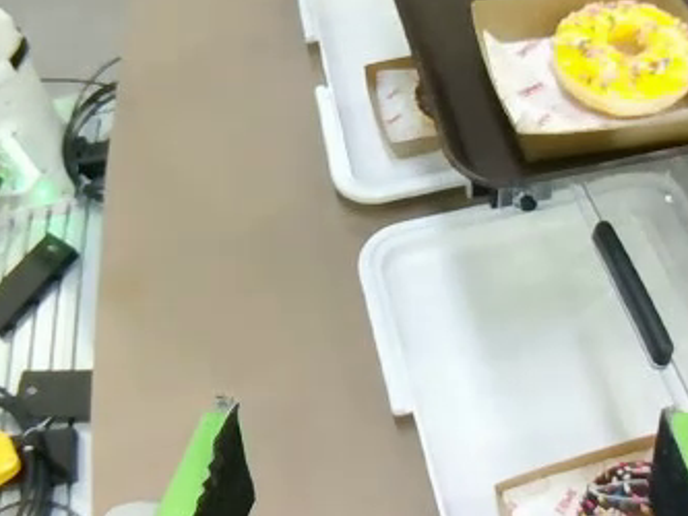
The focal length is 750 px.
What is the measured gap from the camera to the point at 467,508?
1.671 feet

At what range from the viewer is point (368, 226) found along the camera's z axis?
694mm

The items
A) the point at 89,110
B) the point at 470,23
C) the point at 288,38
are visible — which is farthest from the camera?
the point at 89,110

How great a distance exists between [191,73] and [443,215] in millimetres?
408

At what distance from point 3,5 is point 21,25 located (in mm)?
277

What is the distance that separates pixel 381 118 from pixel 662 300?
341mm

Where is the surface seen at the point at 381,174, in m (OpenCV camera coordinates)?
(0.035, -0.080, 0.713)

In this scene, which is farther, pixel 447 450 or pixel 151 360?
pixel 151 360

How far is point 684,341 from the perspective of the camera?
55.8cm

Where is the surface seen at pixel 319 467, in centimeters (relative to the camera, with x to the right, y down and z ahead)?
(-2.0, 15.9, 55.7)

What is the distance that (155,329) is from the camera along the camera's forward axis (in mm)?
660

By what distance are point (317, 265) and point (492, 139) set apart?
0.262 m

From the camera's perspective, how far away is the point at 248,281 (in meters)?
0.677

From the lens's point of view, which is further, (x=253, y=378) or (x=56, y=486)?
(x=56, y=486)

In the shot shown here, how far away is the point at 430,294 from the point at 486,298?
47mm

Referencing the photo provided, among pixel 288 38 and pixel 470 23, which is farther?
pixel 288 38

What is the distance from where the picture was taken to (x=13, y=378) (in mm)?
820

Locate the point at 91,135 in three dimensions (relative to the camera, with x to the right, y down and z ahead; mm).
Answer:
(-369, -174, 1042)

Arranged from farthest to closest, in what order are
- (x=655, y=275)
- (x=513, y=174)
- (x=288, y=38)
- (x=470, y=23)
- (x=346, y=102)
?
(x=288, y=38)
(x=346, y=102)
(x=655, y=275)
(x=470, y=23)
(x=513, y=174)

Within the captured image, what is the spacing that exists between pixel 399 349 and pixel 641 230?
0.244m

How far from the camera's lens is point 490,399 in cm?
56.0

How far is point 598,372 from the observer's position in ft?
1.830

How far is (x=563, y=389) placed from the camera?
1.821 ft
